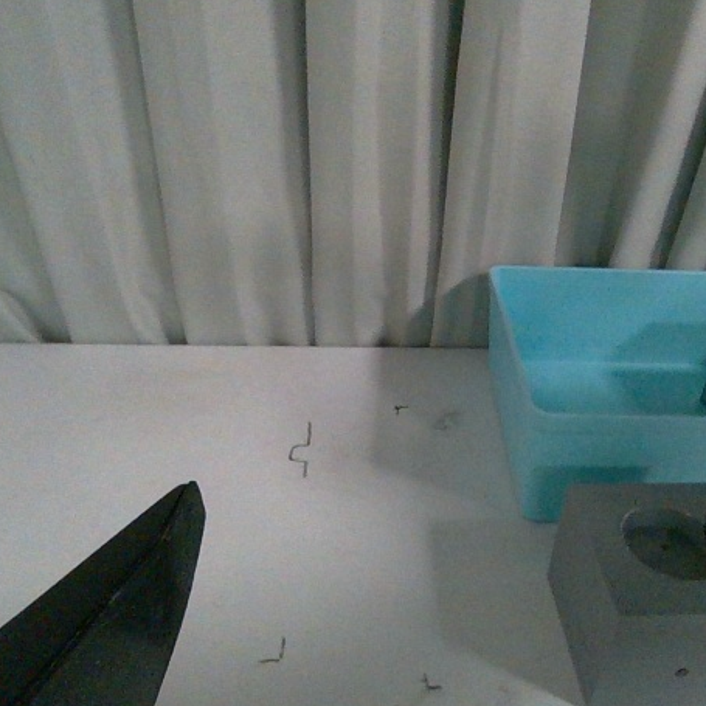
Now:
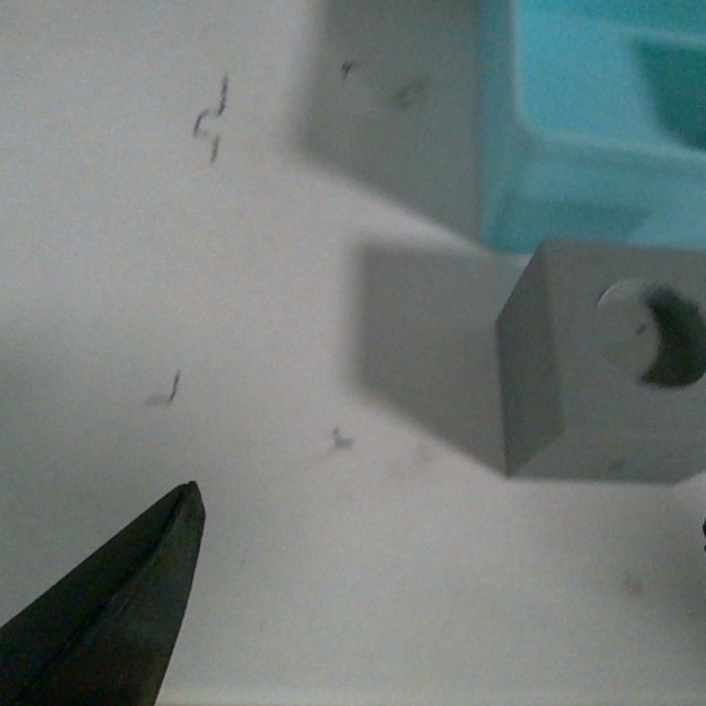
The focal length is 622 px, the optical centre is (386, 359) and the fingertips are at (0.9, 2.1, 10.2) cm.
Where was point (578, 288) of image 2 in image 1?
[604, 515]
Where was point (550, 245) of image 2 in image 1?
[575, 488]
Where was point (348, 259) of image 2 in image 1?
[416, 536]
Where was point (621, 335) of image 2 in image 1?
[650, 549]
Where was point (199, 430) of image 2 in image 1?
[305, 683]
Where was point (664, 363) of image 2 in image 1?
[692, 568]
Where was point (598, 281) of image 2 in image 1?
[618, 508]
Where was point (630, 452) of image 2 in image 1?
[687, 646]
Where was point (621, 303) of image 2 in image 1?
[643, 526]
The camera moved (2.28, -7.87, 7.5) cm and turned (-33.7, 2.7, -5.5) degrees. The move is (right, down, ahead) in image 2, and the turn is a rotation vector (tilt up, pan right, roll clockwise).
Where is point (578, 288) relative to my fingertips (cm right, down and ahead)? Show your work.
Match in image 1: (604, 515)
Lens distortion: small
Corrected for the turn = (604, 515) rotated by (33.7, -2.7, 5.5) degrees = (577, 158)
Shift in y = 158 − 288 = -130 px
Pixels from centre = 158 − 359 = -201 px
Depth = (focal length × move down − pixels from centre × move ahead) / shift = (622 × (-7.87) − (-201) × 7.5) / (-130) = (-4895.14 − (-1507.5)) / (-130) = -3387.64 / (-130) = 26.1 cm
Right of the camera = (x − centre x) × depth / focal length = (578 − 386) × 26.1 / 622 = 8.1 cm
Down from the camera = (y − centre y) × depth / focal length = (288 − 359) × 26.1 / 622 = -3.0 cm
From the fingertips = (right, down, depth) − fingertips = (8.1, -3.0, 26.1) − (0.9, 2.1, 10.2) = (7.2, -5.1, 15.9) cm
If I closed now, would that point be between the fingertips? no
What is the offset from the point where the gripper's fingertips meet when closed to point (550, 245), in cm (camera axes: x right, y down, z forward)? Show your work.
Match in image 1: (575, 488)
Lens distortion: small
Corrected for the turn = (575, 488) rotated by (33.7, -2.7, 5.5) degrees = (556, 127)
Shift in y = 127 − 245 = -118 px
Pixels from centre = 127 − 359 = -232 px
Depth = (focal length × move down − pixels from centre × move ahead) / shift = (622 × (-7.87) − (-232) × 7.5) / (-118) = (-4895.14 − (-1740)) / (-118) = -3155.14 / (-118) = 26.7 cm
Right of the camera = (x − centre x) × depth / focal length = (550 − 386) × 26.7 / 622 = 7.0 cm
Down from the camera = (y − centre y) × depth / focal length = (245 − 359) × 26.7 / 622 = -4.9 cm
From the fingertips = (right, down, depth) − fingertips = (7.0, -4.9, 26.7) − (0.9, 2.1, 10.2) = (6.1, -7.0, 16.5) cm
If I closed now, would that point be between the fingertips? no
